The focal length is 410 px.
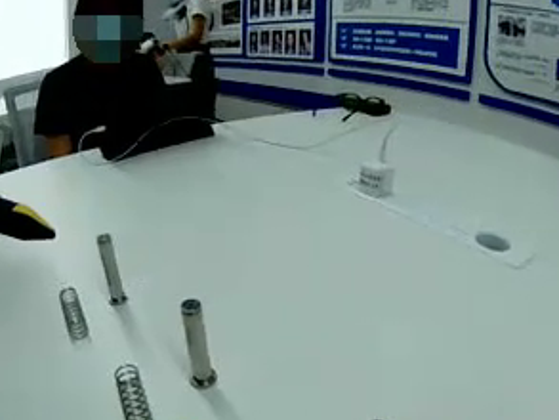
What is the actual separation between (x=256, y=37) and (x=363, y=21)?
1.343m

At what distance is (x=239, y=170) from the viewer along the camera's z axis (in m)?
0.589

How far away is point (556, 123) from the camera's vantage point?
1.652m

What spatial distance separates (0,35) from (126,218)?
451.7cm

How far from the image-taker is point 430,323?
0.271 m

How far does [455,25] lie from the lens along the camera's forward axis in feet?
6.466

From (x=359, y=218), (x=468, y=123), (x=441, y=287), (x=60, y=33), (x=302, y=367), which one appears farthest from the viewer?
(x=60, y=33)

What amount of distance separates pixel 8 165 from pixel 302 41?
2334mm

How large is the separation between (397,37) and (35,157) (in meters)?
2.147

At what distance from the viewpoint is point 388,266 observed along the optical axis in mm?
347

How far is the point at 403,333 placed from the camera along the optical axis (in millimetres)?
264

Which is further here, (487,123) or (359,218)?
(487,123)

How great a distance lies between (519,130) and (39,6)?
15.237 ft

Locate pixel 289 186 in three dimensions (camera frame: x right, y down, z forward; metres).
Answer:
(0.012, -0.032, 0.532)

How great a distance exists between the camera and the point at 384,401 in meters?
0.207

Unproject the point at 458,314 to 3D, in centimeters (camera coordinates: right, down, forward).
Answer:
(13.8, 7.8, 28.0)

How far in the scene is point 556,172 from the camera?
0.661 metres

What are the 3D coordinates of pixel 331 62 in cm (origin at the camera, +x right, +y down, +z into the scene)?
(37.6, -111.9, 287.5)

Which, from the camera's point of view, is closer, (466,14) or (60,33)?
(466,14)

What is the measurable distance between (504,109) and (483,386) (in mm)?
2097

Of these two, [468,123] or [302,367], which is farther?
[468,123]

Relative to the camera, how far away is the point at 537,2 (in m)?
1.525

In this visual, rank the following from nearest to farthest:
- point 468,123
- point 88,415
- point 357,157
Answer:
point 88,415
point 357,157
point 468,123
